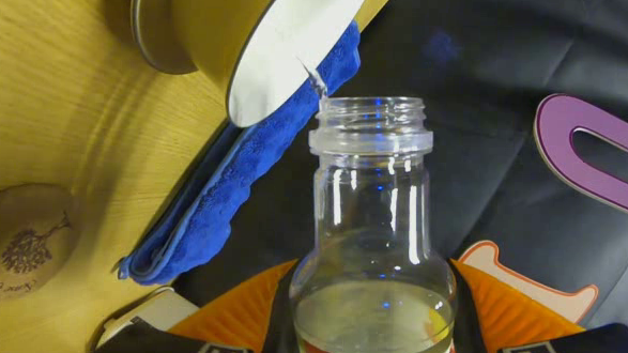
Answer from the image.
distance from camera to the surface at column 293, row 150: 53.1 cm
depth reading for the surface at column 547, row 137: 45.0 cm
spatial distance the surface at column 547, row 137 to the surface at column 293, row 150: 40.9 cm
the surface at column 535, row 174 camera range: 46.8 cm
